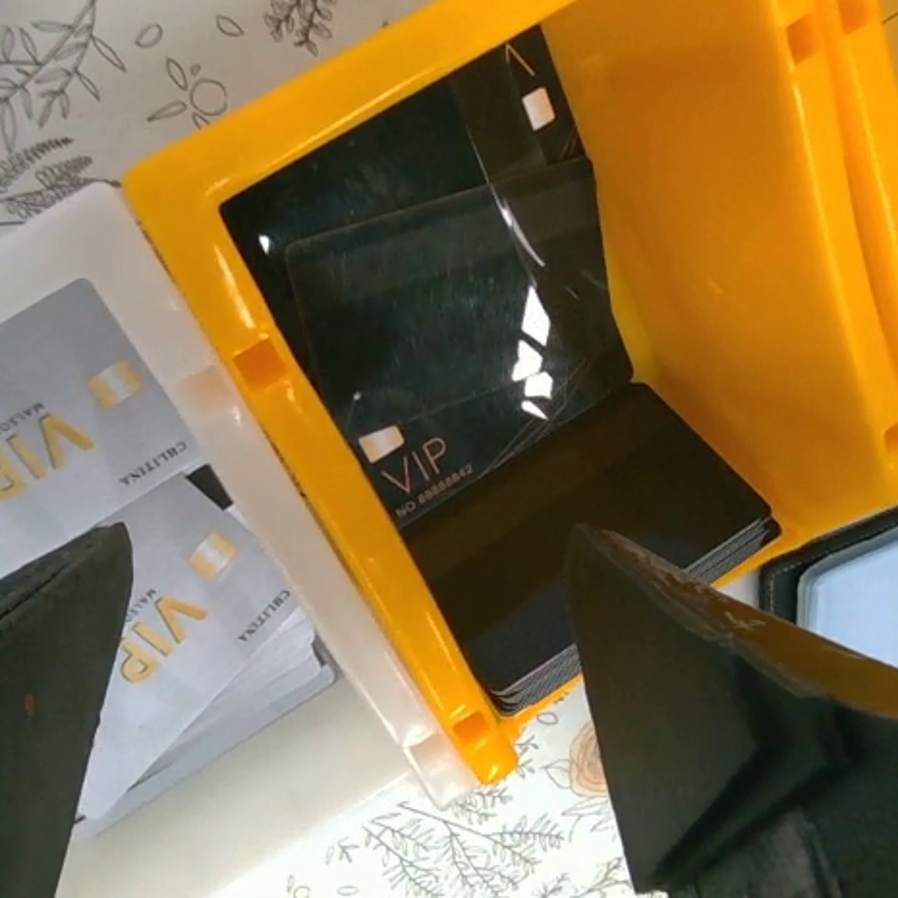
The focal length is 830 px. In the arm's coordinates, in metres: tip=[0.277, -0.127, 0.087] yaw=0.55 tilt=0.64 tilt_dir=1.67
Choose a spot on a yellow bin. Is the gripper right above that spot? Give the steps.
Yellow bin: pixel (727, 78)
Where the gripper would land: (347, 539)
Gap right in the image: about 0.080 m
Gap up in the image: about 0.082 m
Image right, in the arm's axes = (cos(yaw), sin(yaw)) = (cos(0.55), sin(0.55)) = (0.853, 0.523)
Image up, in the arm's axes = (-sin(yaw), cos(yaw)) = (-0.523, 0.853)
Move = gap right * image right + gap up * image up = 0.080 * (0.853, 0.523) + 0.082 * (-0.523, 0.853) = (0.025, 0.112) m
Target = tip + move = (0.277, -0.127) + (0.025, 0.112) = (0.302, -0.015) m
Length of the move = sqrt(0.025^2 + 0.112^2) = 0.115 m
Lined up (within 0.02 m)? 0.115 >= 0.02, so no
